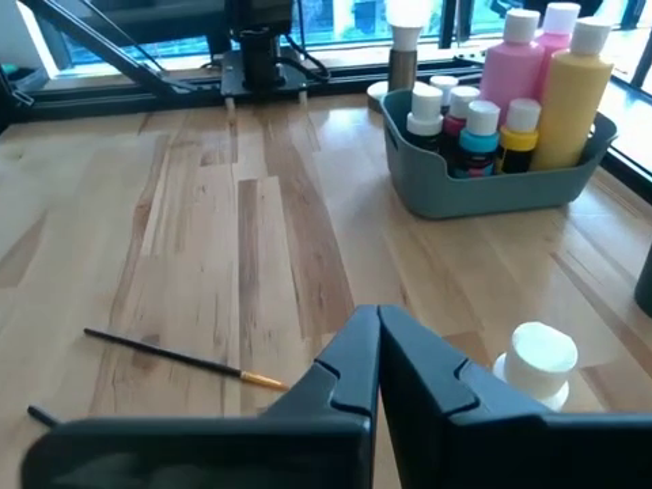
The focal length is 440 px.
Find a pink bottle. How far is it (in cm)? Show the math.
Location: (516, 71)
Endpoints: (486, 61), (542, 72)
Size in pixels = √((542 - 486)² + (72 - 61)²) = 57 px
Physical size ≈ 4.9 cm
Depth = focal length · physical size / size in pixels = 440 · 4.9 / 57 = 37.8 cm
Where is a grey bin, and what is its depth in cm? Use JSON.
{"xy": [495, 184], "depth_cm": 39.2}
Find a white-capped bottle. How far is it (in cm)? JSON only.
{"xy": [537, 360], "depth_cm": 18.3}
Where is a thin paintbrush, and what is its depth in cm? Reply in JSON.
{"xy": [182, 359], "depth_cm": 30.3}
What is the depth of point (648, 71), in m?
3.051
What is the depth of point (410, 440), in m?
0.075
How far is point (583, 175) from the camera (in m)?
0.404
